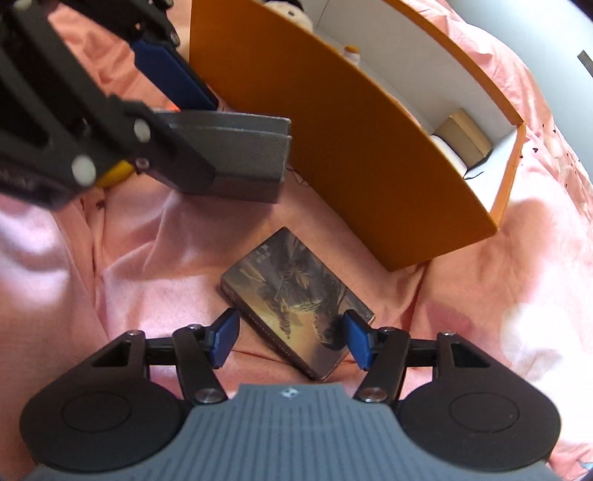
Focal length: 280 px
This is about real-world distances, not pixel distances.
point 308,437 distance from point 440,131:
32 centimetres
point 292,258 depth value:
18 centimetres
Euclidean distance point 492,94 to point 292,258:
29 centimetres
